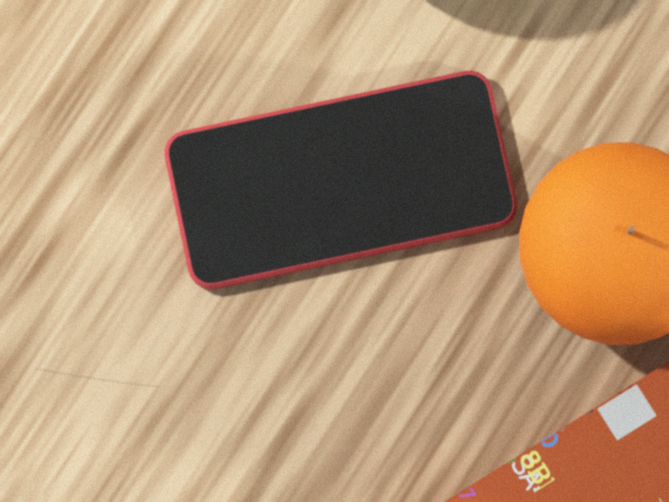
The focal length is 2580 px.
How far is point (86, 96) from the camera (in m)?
1.110
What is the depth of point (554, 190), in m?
1.040
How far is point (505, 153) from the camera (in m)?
1.098
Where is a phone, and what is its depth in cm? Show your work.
Position in the image: (340, 180)
Edges: (177, 214), (503, 145)
Size in the image = √((503 - 177)² + (214 - 145)²) = 333 px
Real size ≈ 14.2 cm
Distance from the camera = focal length × real size / size in the image = 2580 × 14.2 / 333 = 110.0 cm
